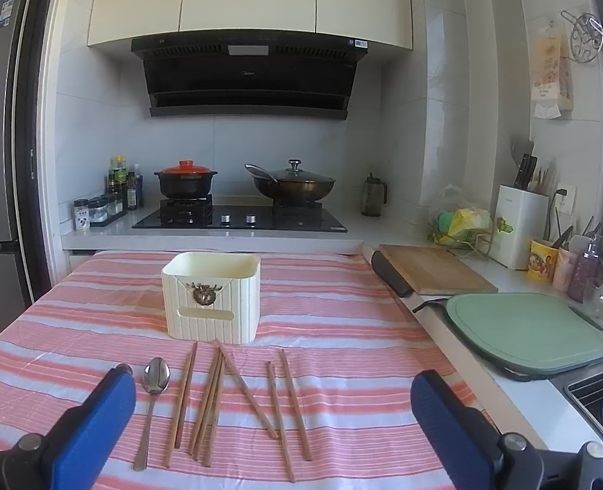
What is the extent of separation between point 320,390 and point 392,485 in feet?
0.607

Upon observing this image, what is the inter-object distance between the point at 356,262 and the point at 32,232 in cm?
106.7

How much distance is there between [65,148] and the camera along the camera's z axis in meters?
0.916

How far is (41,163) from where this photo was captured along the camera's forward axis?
79.1cm

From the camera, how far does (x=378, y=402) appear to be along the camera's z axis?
428 mm

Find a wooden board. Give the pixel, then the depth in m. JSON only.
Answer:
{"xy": [435, 271], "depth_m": 0.755}

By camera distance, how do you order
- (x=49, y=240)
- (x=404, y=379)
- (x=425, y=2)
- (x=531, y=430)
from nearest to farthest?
(x=531, y=430) → (x=404, y=379) → (x=49, y=240) → (x=425, y=2)

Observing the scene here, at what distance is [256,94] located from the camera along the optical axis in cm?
132.3

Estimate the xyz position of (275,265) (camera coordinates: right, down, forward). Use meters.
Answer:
(-0.073, 0.058, 0.928)

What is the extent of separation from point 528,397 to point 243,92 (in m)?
1.387

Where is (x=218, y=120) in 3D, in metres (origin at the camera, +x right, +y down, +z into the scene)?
(-0.372, -0.581, 1.442)

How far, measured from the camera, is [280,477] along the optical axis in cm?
29.5

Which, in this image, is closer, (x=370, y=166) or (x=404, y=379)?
(x=404, y=379)

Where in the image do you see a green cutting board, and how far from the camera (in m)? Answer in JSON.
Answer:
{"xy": [528, 331], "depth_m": 0.498}

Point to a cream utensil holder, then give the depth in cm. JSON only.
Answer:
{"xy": [211, 296], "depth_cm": 51.9}

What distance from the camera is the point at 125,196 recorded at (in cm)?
132.3

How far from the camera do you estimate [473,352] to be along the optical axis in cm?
45.1

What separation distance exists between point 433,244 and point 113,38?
1.392m

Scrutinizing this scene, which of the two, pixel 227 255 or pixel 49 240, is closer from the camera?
pixel 227 255

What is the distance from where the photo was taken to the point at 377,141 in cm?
154.0
